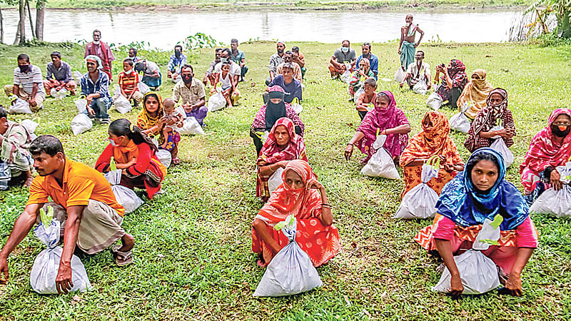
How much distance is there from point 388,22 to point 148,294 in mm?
29362

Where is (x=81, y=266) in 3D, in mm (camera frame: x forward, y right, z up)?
(3668, -1760, -915)

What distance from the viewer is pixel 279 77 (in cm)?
852

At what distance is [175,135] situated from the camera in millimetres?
6398

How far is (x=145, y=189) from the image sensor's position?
5.31 meters

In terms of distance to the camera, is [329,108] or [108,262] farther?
[329,108]

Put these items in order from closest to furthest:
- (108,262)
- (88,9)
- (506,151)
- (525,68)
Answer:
1. (108,262)
2. (506,151)
3. (525,68)
4. (88,9)

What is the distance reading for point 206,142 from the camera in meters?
7.50

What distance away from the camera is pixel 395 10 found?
1526 inches

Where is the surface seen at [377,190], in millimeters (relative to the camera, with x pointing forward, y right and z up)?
(5539, 1205, -386)

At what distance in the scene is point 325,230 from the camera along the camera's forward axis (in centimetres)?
380

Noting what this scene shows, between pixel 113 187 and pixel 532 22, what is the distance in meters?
19.6

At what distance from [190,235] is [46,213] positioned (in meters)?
1.43

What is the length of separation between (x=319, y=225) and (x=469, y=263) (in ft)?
4.09

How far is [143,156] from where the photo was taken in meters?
5.06

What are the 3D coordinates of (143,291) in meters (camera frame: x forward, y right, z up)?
(3.68, -1.23, -1.14)

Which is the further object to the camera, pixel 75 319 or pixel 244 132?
pixel 244 132

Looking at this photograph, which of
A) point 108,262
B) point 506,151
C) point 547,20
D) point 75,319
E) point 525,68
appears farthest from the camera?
point 547,20

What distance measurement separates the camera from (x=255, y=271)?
12.9 ft

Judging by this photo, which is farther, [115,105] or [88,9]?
[88,9]

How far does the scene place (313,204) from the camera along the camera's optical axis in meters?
3.77

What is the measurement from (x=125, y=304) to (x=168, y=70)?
10.3 meters

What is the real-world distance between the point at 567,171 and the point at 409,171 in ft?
5.22
